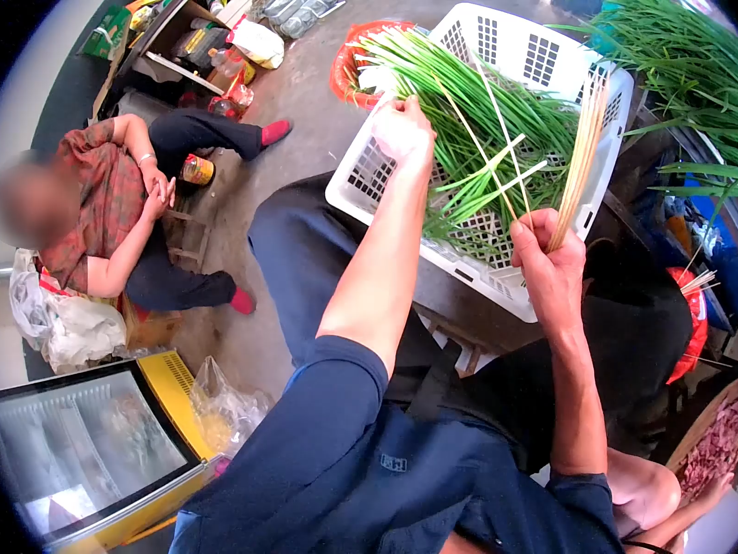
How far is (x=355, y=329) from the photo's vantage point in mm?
255

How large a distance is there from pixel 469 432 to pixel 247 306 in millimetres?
877

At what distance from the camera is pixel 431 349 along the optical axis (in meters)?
0.421

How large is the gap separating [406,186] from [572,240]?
18.8cm

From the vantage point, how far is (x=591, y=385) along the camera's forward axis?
21.2cm

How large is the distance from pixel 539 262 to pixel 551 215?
5.0 centimetres

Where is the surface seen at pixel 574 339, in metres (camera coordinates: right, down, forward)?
(0.195, 0.059, 0.212)

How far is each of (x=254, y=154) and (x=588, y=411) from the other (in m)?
1.164

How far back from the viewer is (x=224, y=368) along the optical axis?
3.646 ft

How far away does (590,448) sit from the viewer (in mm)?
207

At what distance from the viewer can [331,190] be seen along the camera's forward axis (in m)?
0.401

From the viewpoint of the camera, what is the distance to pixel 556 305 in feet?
0.703

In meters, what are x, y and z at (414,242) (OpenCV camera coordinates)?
(0.052, -0.040, 0.319)

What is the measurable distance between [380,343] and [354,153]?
0.281m

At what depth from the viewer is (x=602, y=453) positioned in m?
0.206

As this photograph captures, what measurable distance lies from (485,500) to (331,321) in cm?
22.9

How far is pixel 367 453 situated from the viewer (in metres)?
0.193

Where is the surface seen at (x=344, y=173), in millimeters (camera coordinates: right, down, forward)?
(-38, -153, 401)
